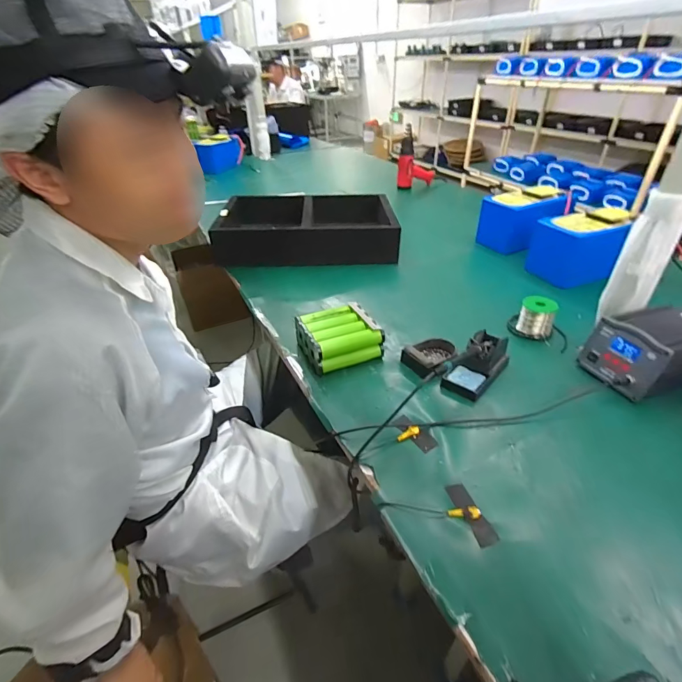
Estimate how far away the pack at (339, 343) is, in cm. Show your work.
Edge pixels: (300, 351), (382, 328)
True size ~ 17.4 cm
Size in the image = sqrt((382 - 300)**2 + (351 - 328)**2) = 85 px
Focal length ~ 390 px
Depth = focal length * true size / size in the image = 390 * 17.4 / 85 = 79.8 cm
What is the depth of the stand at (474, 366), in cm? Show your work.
Edge pixels: (506, 338), (462, 397)
True size ~ 13.9 cm
Size in the image = sqrt((506 - 462)**2 + (397 - 338)**2) = 74 px
Depth = focal length * true size / size in the image = 390 * 13.9 / 74 = 73.3 cm
